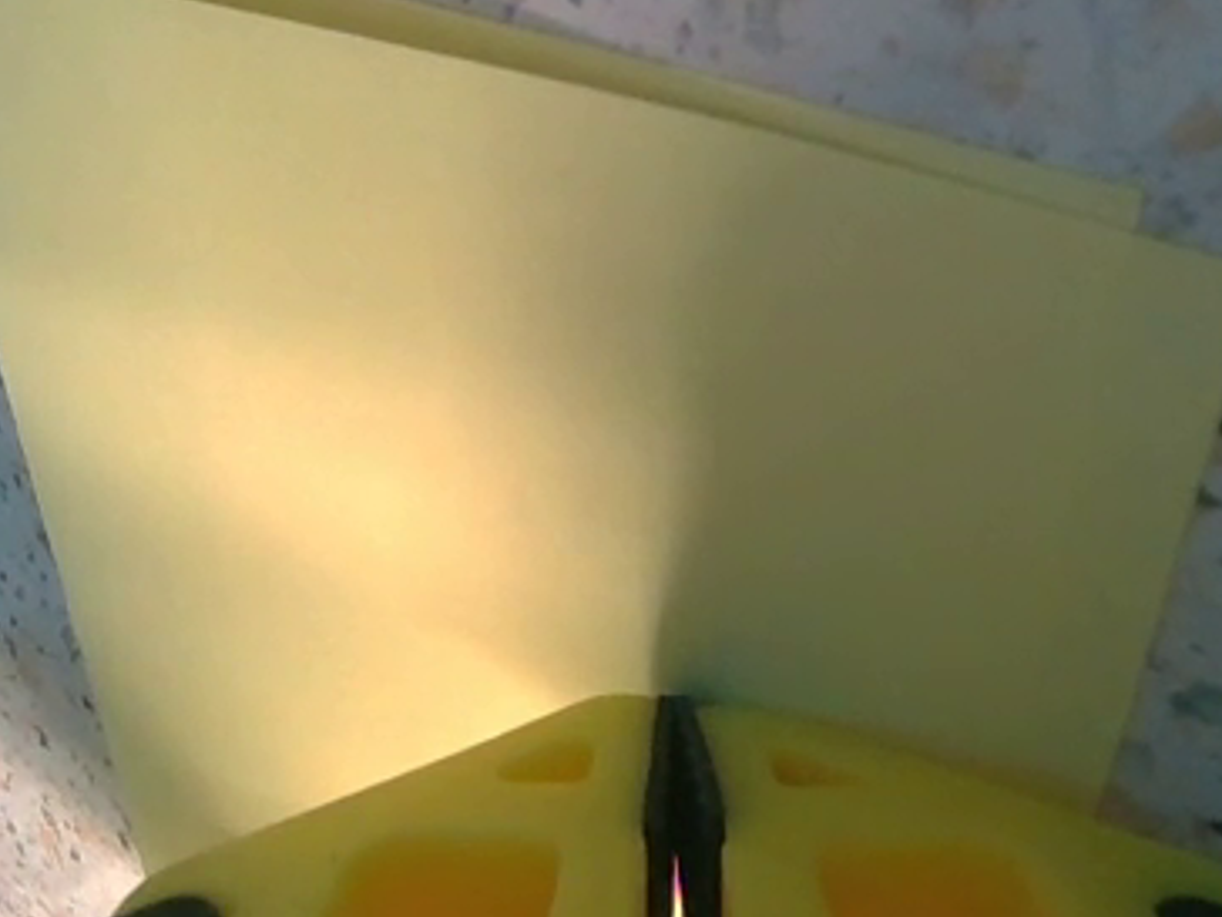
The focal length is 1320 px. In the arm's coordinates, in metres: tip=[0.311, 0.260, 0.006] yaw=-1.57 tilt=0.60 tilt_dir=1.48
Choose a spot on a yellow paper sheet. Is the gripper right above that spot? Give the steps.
Yellow paper sheet: at (464, 394)
Spot straight below the gripper: (690, 755)
Offset right in the image ~ -0.016 m
Offset up in the image ~ 0.026 m
Image right, in the arm's axes = (cos(yaw), sin(yaw)) = (cos(-1.57), sin(-1.57)) = (0.001, -1.000)
Image up, in the arm's axes = (-sin(yaw), cos(yaw)) = (1.000, 0.001)
Move = offset right * image right + offset up * image up = -0.016 * (0.001, -1.000) + 0.026 * (1.000, 0.001) = (0.026, 0.016) m
New position = tip + move = (0.311, 0.260) + (0.026, 0.016) = (0.337, 0.276) m
Distance to move = sqrt(0.026**2 + 0.016**2) = 0.031 m
Lined up (within 0.02 m)? 0.031 >= 0.02, so no
